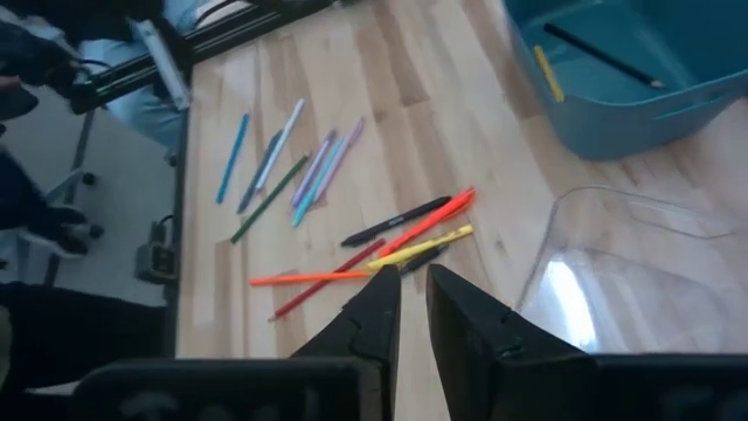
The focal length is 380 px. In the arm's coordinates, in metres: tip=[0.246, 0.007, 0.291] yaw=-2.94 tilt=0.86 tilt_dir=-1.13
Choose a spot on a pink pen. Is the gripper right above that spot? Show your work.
Pink pen: pixel (354, 135)
Spot straight below the gripper: (470, 366)
Offset right in the image ≈ -0.127 m
Offset up in the image ≈ 0.308 m
Image right, in the arm's axes = (cos(yaw), sin(yaw)) = (cos(-2.94), sin(-2.94)) = (-0.980, -0.200)
Image up, in the arm's axes = (-sin(yaw), cos(yaw)) = (0.200, -0.980)
Move = offset right × image right + offset up × image up = -0.127 × (-0.980, -0.200) + 0.308 × (0.200, -0.980) = (0.186, -0.276) m
New position = tip + move = (0.246, 0.007) + (0.186, -0.276) = (0.432, -0.269) m
Distance to move = √(0.186² + (-0.276)²) = 0.333 m
Lined up (within 0.02 m)? 0.333 ≥ 0.02, so no
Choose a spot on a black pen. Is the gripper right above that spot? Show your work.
Black pen: pixel (367, 234)
Spot straight below the gripper: (470, 366)
Offset right in the image ≈ -0.106 m
Offset up in the image ≈ 0.152 m
Image right, in the arm's axes = (cos(yaw), sin(yaw)) = (cos(-2.94), sin(-2.94)) = (-0.980, -0.200)
Image up, in the arm's axes = (-sin(yaw), cos(yaw)) = (0.200, -0.980)
Move = offset right × image right + offset up × image up = -0.106 × (-0.980, -0.200) + 0.152 × (0.200, -0.980) = (0.134, -0.128) m
New position = tip + move = (0.246, 0.007) + (0.134, -0.128) = (0.380, -0.121) m
Distance to move = √(0.134² + (-0.128)²) = 0.185 m
Lined up (within 0.02 m)? 0.185 ≥ 0.02, so no
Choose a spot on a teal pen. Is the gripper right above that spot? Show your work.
Teal pen: pixel (307, 200)
Spot straight below the gripper: (470, 366)
Offset right in the image ≈ -0.191 m
Offset up in the image ≈ 0.211 m
Image right, in the arm's axes = (cos(yaw), sin(yaw)) = (cos(-2.94), sin(-2.94)) = (-0.980, -0.200)
Image up, in the arm's axes = (-sin(yaw), cos(yaw)) = (0.200, -0.980)
Move = offset right × image right + offset up × image up = -0.191 × (-0.980, -0.200) + 0.211 × (0.200, -0.980) = (0.229, -0.169) m
New position = tip + move = (0.246, 0.007) + (0.229, -0.169) = (0.475, -0.162) m
Distance to move = √(0.229² + (-0.169)²) = 0.285 m
Lined up (within 0.02 m)? 0.285 ≥ 0.02, so no
